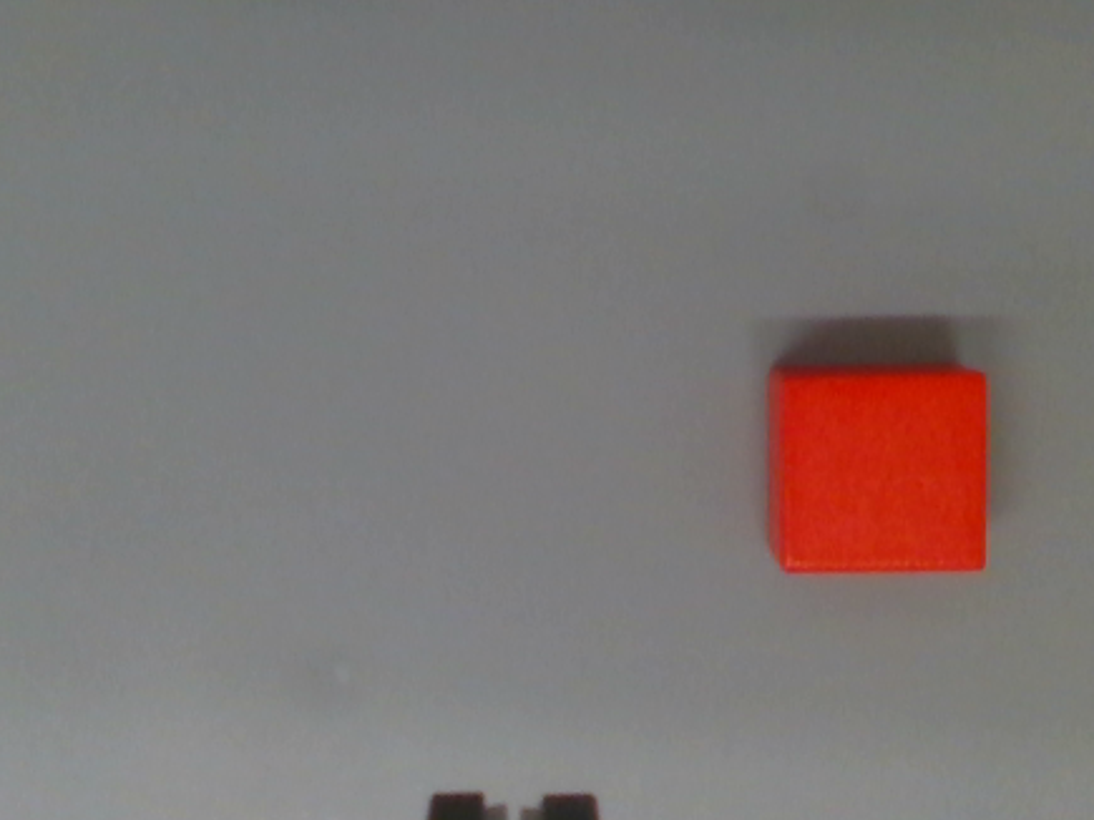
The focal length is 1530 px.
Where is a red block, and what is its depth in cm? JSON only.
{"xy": [878, 448], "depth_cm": 34.0}
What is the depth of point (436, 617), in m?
0.362
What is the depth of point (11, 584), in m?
0.362
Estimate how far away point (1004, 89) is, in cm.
35.4
